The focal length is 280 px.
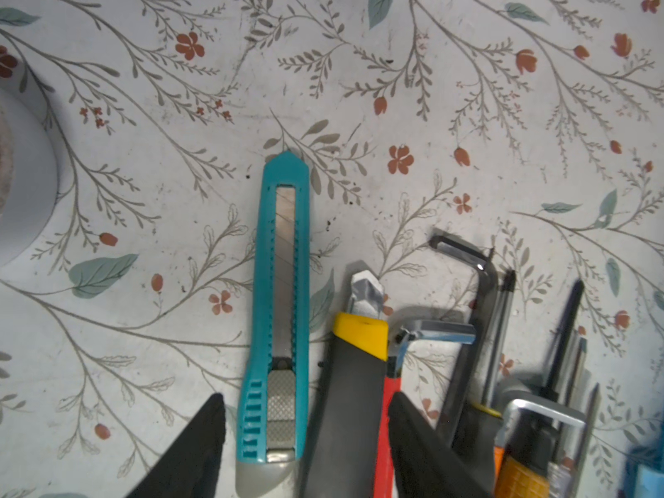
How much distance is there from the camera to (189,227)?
13.9 centimetres

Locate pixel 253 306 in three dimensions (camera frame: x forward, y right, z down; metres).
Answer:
(0.138, -0.040, 0.027)

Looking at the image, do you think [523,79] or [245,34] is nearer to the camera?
[245,34]

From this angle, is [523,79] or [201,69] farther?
[523,79]

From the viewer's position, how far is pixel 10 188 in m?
0.10

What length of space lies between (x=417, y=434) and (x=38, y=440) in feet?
0.56

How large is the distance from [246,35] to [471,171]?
149mm

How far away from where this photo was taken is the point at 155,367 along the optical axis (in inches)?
5.23

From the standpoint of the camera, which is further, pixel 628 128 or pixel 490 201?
pixel 628 128

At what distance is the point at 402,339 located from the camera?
15.6 centimetres

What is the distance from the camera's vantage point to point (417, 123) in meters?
0.17

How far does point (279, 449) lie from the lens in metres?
0.14

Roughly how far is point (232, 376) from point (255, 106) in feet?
0.45

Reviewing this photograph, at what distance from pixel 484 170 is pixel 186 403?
20.8 cm

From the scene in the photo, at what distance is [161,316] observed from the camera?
0.440 ft

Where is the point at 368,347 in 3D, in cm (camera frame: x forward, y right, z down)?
(14.7, 1.8, 4.8)

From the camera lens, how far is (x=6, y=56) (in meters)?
0.12

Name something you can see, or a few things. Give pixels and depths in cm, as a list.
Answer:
- teal utility knife [281,301]: 14.2 cm
- yellow-and-black knife [352,409]: 14.3 cm
